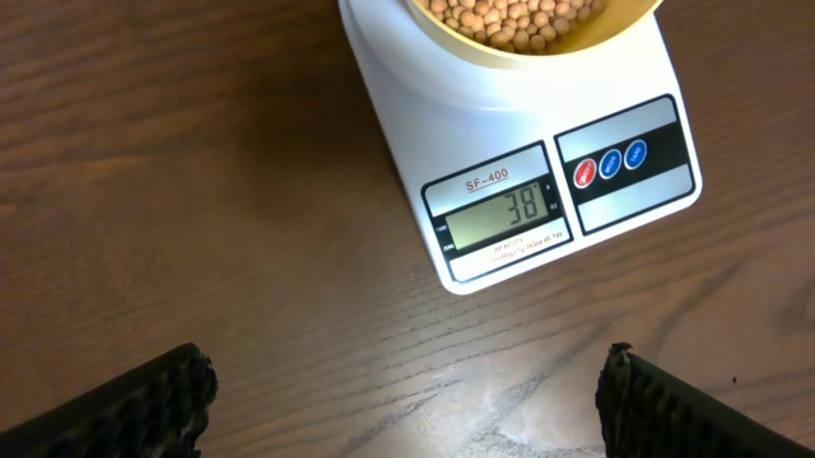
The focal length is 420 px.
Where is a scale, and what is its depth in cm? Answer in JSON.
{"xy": [544, 153], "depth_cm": 21.0}
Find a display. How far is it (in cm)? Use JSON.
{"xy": [511, 210], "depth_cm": 21.2}
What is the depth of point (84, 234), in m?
0.22
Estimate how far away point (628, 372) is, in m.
0.09
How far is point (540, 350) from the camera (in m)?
0.23
